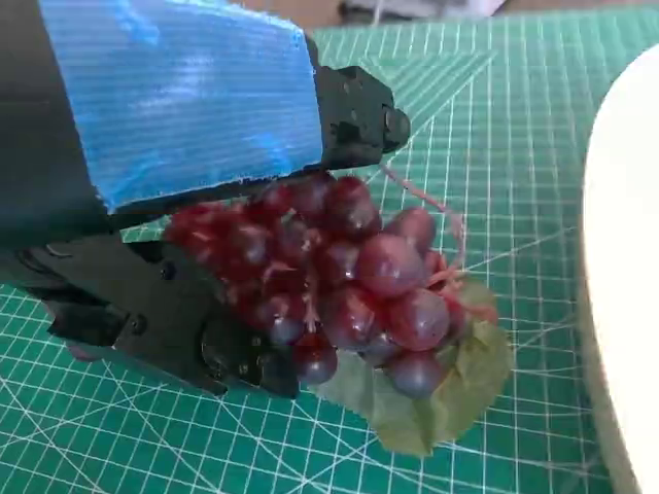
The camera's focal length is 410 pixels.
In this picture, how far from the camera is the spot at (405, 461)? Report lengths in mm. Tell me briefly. The z-distance from the camera to the spot at (405, 461) is 138 mm.
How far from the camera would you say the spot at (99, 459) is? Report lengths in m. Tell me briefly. From the lens, the spot at (99, 459) is about 0.157 m away.
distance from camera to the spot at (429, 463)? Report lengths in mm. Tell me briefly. The estimated depth of the spot at (429, 463) from the camera is 136 mm.
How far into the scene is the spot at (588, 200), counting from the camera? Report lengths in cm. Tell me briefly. The camera sees the spot at (588, 200) at a depth of 10.3 cm.
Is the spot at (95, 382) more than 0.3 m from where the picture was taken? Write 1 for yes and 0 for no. 0
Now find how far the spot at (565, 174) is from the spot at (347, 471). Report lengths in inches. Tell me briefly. The estimated distance from the spot at (565, 174) to the spot at (347, 471) is 6.6 in.
